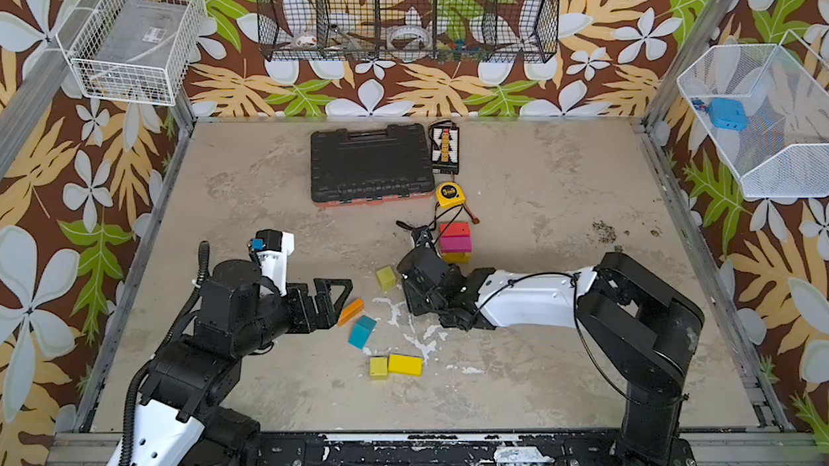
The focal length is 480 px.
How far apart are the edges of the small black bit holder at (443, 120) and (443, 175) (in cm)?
14.9
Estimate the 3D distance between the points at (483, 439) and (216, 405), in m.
0.461
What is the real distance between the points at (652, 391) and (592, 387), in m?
0.366
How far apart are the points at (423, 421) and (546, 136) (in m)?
0.719
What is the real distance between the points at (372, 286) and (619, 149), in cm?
68.9
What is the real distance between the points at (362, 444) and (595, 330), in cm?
47.8
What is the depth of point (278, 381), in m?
0.839
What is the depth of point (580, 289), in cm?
52.9
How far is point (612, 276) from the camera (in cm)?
53.6
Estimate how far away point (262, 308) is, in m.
0.633
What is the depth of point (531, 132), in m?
1.212
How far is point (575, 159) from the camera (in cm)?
116.1
